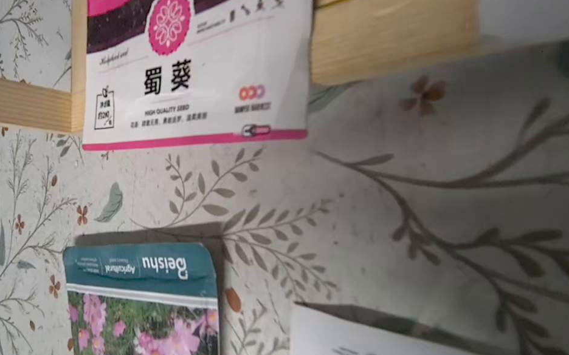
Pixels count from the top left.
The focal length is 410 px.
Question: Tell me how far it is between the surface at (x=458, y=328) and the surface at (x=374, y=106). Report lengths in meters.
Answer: 0.064m

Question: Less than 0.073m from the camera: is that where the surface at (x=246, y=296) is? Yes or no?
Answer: No

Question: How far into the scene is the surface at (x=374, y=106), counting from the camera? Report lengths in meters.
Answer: 0.145m

